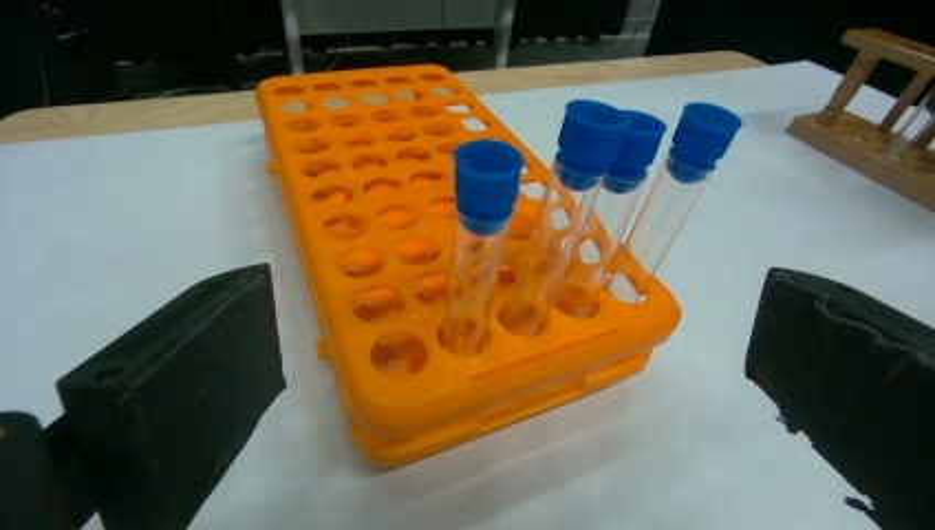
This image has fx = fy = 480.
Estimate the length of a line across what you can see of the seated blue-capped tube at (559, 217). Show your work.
Actual size ≈ 1.6 cm
Opposite edges: (538, 211), (590, 228)
Size in the image = sqrt((590 - 538)^2 + (228 - 211)^2) = 55 px
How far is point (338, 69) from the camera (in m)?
1.878
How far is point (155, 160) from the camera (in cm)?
30.0
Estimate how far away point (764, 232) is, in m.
0.304
